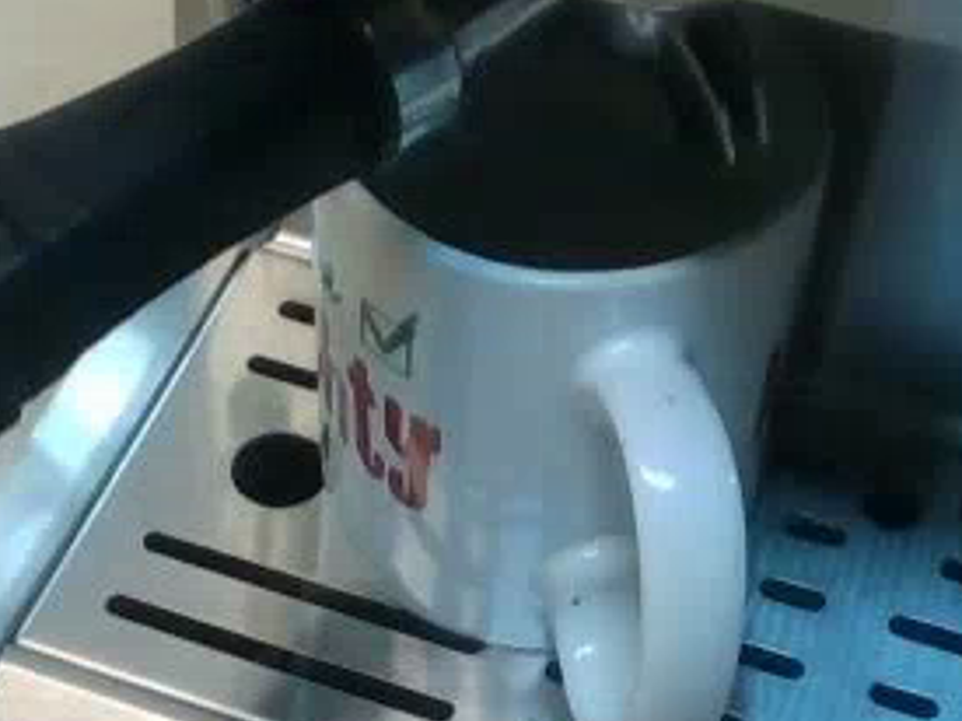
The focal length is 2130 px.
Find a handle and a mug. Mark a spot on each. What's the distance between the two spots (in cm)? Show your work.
Handle: pixel (645, 614), depth ≈ 30.5 cm
Mug: pixel (536, 428), depth ≈ 32.9 cm
Gap across the image ≈ 3.1 cm
Depth gap = 32.9 - 30.5 = 2.4 cm
Distance = sqrt(gap across the image^2 + depth gap^2) = sqrt(3.1^2 + 2.4^2) = 3.9 cm
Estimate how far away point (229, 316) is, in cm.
42.8
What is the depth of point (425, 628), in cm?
38.1
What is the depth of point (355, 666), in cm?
37.6
